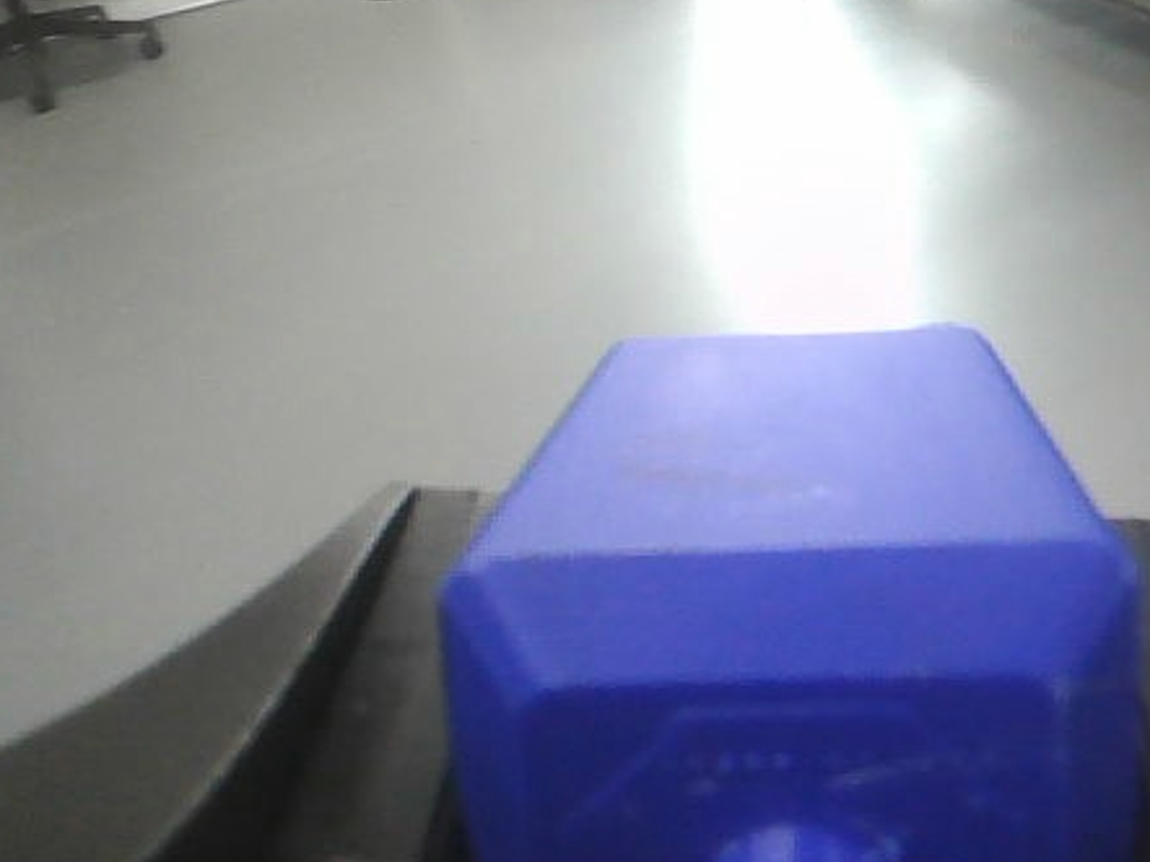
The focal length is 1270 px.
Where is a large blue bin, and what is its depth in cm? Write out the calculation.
Position in the image: (793, 616)
Edge pixels: (447, 663), (1138, 663)
Span in the image = 1138 − 447 = 691 px
Physical span ≈ 4.3 cm
Distance = focal length × physical span / span in the image = 1270 × 4.3 / 691 = 7.9 cm
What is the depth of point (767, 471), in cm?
9.1
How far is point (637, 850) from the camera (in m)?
0.077
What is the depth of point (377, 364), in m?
2.109
